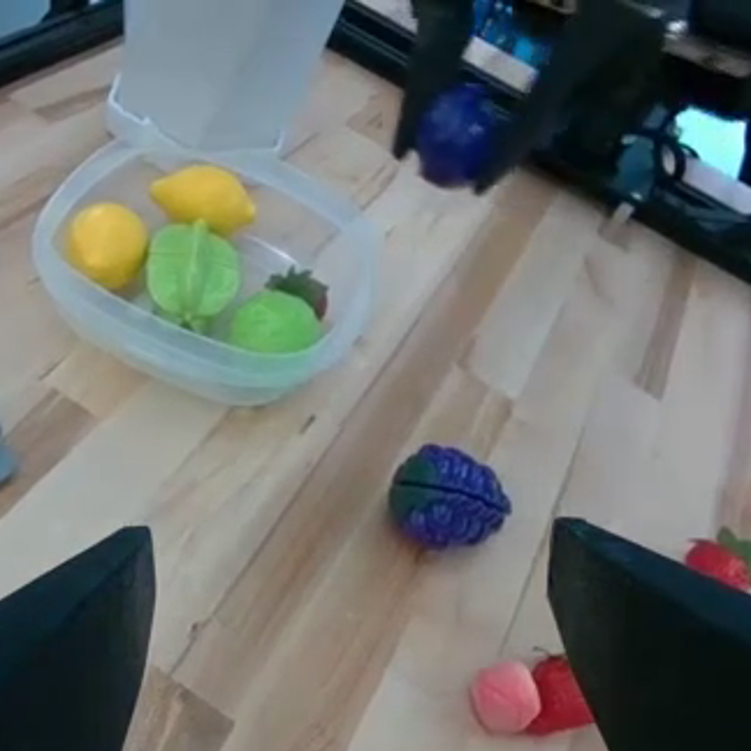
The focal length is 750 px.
### L/R offset to the tupperware near (225, 367) from the tips (inches)?
1.4 inches to the left

### how far away is the tupperware near (225, 367) from the camera in this shot
Report lengths in inches.
14.1 inches

